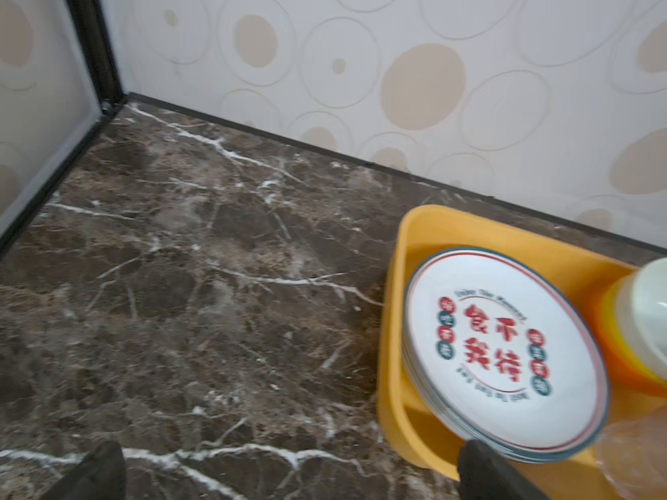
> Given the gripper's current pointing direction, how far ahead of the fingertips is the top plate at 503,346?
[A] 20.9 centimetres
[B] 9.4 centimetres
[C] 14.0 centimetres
[A] 20.9 centimetres
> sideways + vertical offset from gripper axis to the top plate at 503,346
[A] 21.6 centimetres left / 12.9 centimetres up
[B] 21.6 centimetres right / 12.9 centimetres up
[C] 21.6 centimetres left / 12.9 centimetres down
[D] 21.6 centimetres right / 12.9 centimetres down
[D] 21.6 centimetres right / 12.9 centimetres down
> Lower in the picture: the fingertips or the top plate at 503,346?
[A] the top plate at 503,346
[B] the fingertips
[B] the fingertips
